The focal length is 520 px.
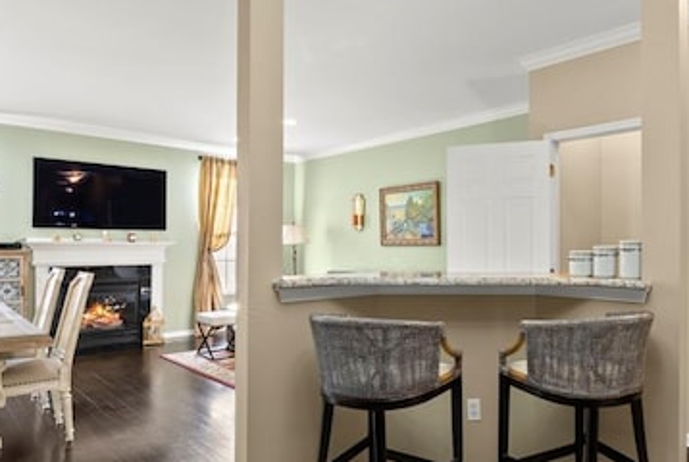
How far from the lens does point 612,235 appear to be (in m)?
4.11

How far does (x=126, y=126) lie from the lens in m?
6.84

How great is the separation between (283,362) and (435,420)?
0.88 metres

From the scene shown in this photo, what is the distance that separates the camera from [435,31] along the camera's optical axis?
3.60 m

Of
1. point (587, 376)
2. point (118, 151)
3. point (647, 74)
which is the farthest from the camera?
point (118, 151)

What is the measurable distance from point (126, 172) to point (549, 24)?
18.4 ft

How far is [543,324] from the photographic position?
181cm

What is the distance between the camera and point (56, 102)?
5883mm

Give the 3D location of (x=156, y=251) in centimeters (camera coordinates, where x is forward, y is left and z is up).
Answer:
(715, 231, -27)

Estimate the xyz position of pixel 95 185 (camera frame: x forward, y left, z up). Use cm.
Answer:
(691, 292, 53)

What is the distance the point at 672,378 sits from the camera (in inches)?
78.5

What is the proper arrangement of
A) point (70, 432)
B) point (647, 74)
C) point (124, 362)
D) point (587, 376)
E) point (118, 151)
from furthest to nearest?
point (118, 151) > point (124, 362) > point (70, 432) > point (647, 74) > point (587, 376)

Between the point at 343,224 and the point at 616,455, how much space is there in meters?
6.03

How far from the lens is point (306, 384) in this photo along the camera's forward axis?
7.90ft

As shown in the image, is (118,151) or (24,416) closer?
(24,416)

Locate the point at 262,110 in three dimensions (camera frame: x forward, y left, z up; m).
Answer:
(2.35, 0.33, 0.52)

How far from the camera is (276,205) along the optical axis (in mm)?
2384

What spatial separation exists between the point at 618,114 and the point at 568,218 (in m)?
0.91

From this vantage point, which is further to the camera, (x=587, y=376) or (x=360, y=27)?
(x=360, y=27)

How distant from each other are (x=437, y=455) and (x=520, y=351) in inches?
28.4

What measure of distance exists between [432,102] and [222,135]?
10.2 feet

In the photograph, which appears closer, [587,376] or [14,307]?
[587,376]

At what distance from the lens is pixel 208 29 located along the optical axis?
3.79 meters
